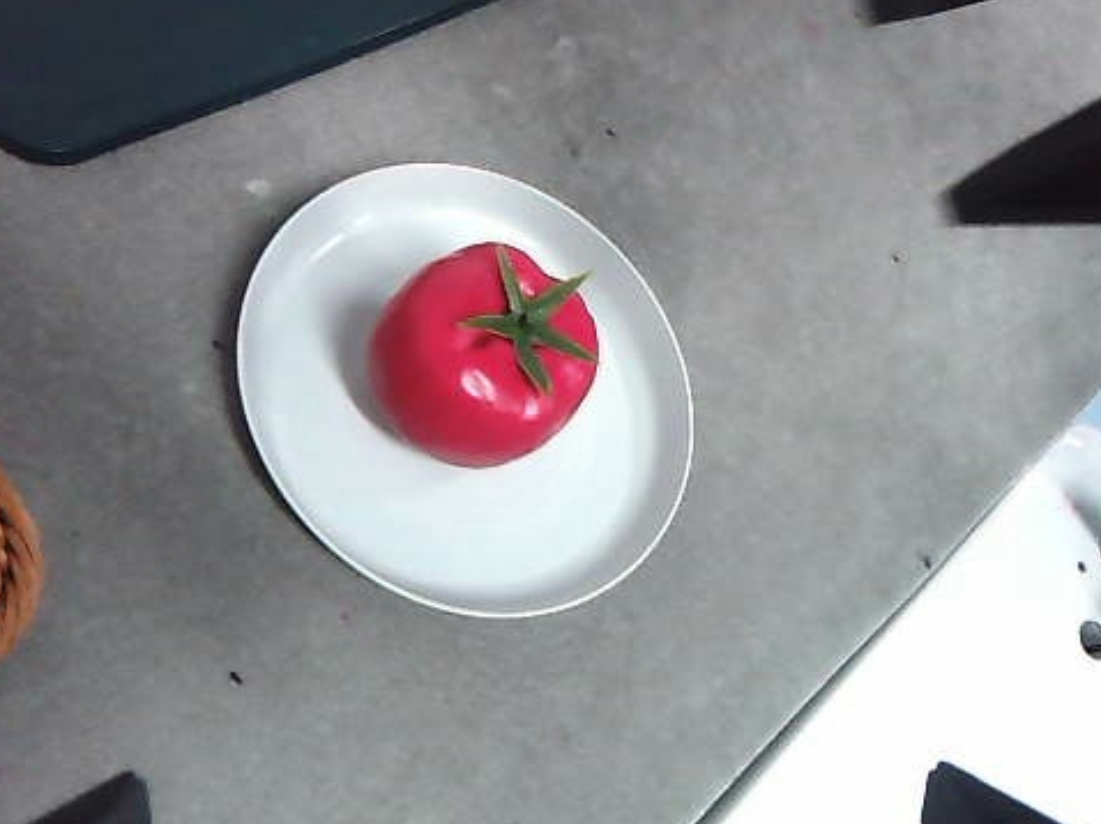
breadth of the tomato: 7.8 centimetres.
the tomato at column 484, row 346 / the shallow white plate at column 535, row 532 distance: 8.5 centimetres.
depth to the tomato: 36.4 centimetres.
